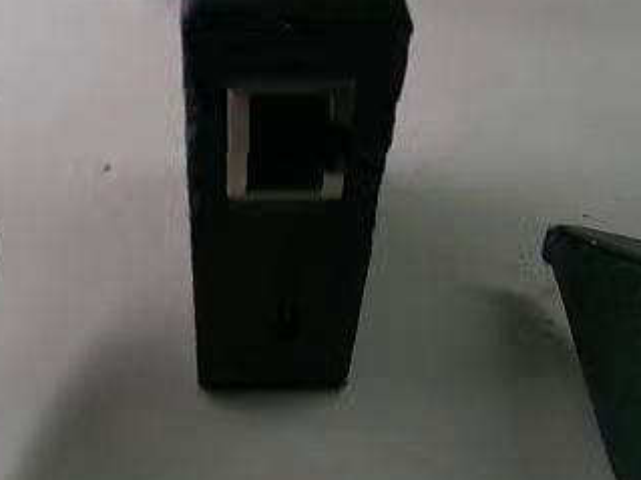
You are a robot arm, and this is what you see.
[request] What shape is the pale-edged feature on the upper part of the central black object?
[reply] Roughly square
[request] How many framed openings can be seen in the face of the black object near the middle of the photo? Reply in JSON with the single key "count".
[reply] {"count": 1}
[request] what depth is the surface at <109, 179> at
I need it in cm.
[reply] 12.4 cm.
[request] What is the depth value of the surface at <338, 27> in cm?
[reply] The camera is 7.1 cm from the surface at <338, 27>.
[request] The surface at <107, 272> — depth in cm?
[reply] I'd estimate 11.2 cm.
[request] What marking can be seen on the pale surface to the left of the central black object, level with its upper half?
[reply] There is a small dark speck on the surface.
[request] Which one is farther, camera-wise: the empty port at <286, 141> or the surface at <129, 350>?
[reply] The surface at <129, 350> is the more distant one.
